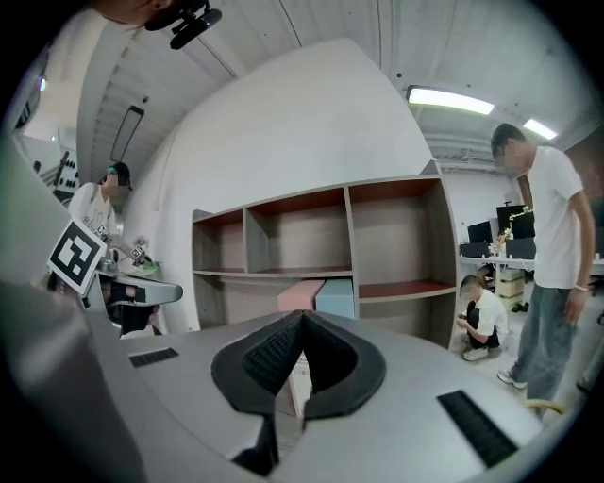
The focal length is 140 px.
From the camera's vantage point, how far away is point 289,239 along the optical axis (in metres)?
0.51

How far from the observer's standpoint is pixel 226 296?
59.0 cm

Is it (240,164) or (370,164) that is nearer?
(370,164)

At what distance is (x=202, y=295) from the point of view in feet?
1.70

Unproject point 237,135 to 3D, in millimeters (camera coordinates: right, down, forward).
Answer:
(-417, -658, 730)

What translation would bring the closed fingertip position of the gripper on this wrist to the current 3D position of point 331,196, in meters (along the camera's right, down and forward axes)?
(0.087, -0.176, 0.285)

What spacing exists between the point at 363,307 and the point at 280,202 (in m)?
0.43

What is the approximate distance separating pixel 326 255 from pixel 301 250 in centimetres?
8.7

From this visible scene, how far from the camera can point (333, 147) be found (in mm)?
536

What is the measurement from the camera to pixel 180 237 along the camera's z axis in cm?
82.5

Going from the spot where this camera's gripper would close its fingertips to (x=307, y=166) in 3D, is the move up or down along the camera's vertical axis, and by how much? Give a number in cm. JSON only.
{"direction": "up", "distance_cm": 36.4}

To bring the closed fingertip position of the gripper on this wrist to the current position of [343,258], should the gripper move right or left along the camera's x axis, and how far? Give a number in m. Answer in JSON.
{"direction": "right", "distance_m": 0.136}

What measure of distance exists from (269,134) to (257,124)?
0.538 feet

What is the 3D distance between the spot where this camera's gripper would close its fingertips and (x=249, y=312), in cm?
55.9

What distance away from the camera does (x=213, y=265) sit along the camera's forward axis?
58.2 cm

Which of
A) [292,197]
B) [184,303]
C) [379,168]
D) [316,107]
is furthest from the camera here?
[184,303]

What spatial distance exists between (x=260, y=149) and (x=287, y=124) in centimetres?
19.5

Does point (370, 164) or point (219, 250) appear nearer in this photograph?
point (370, 164)

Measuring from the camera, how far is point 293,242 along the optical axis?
19.92 inches

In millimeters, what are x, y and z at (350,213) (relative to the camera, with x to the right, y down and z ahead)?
(113, -63, 332)

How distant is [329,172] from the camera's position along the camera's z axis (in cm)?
53.2

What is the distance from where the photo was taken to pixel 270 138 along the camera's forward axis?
0.64 meters

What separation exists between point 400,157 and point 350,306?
58.0 cm

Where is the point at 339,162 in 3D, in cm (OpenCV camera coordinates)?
(14.3, -31.0, 52.3)

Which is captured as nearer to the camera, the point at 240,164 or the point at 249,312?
the point at 249,312

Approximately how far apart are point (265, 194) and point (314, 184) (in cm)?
22.6

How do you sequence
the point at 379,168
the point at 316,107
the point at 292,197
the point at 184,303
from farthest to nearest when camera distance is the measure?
the point at 184,303
the point at 316,107
the point at 379,168
the point at 292,197
